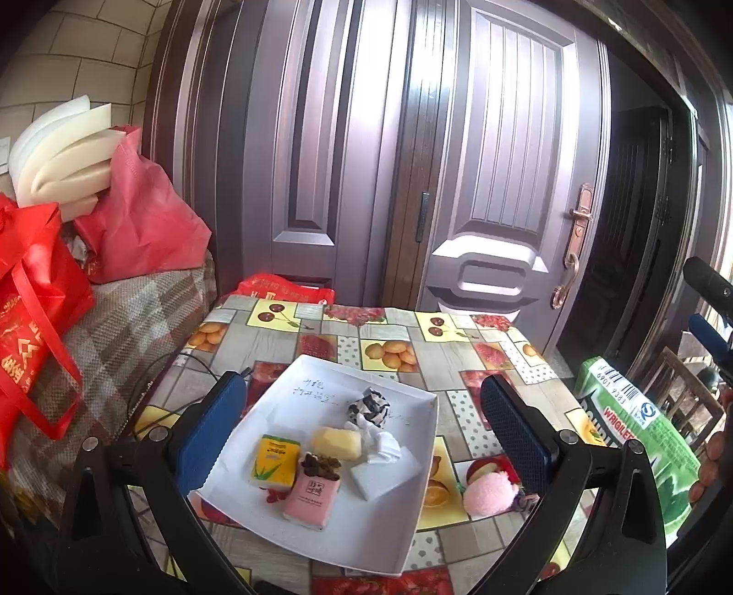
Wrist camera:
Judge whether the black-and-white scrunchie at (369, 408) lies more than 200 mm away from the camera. Yes.
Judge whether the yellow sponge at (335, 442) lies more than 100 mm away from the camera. Yes.
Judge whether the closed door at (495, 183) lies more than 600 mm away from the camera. Yes.
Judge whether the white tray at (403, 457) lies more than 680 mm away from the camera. No.
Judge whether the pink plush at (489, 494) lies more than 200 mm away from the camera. Yes.
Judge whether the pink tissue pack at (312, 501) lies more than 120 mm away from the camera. Yes.
